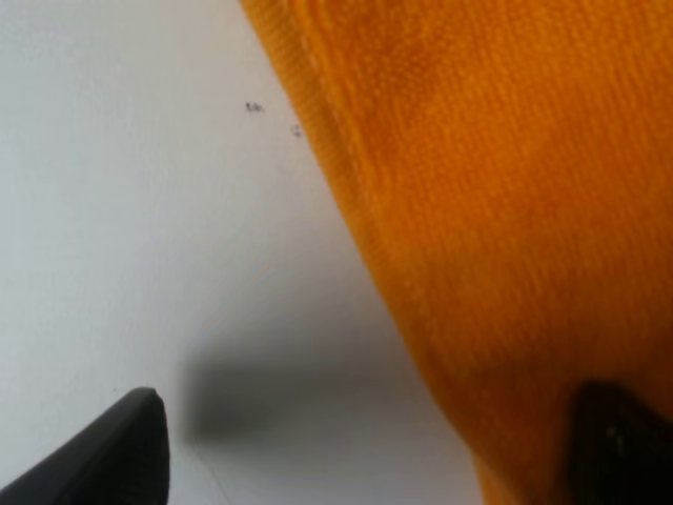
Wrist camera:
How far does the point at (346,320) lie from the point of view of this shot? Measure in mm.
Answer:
Looks like 122 millimetres.
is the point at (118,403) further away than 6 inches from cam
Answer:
no
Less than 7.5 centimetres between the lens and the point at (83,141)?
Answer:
no
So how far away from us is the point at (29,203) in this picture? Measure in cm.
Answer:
11.8 centimetres, roughly.
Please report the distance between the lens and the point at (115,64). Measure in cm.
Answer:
11.1 centimetres.
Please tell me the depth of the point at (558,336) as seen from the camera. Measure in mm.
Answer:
Roughly 111 millimetres.
